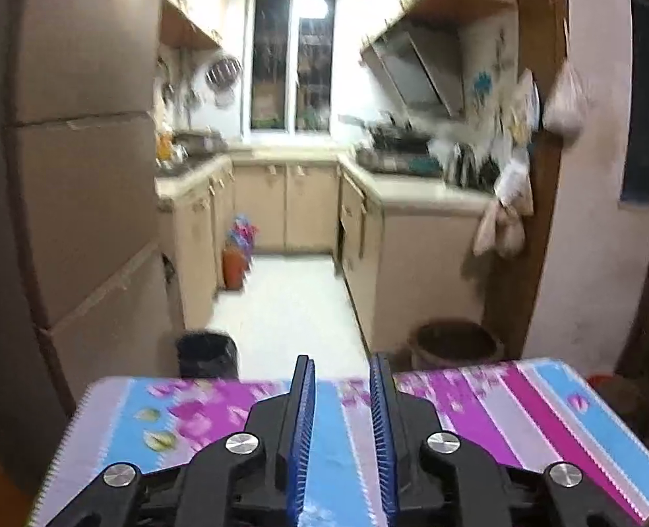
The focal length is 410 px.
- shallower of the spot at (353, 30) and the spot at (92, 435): the spot at (92, 435)
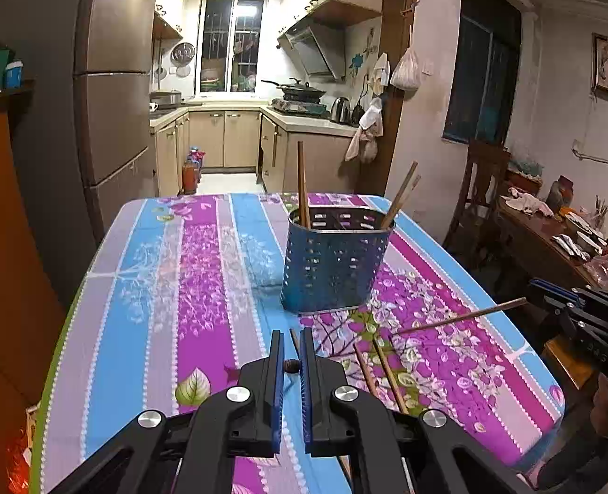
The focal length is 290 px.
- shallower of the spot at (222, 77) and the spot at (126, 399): the spot at (126, 399)
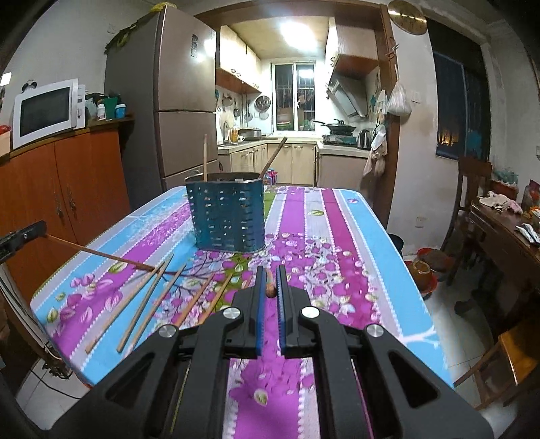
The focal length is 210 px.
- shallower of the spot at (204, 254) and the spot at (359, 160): the spot at (204, 254)
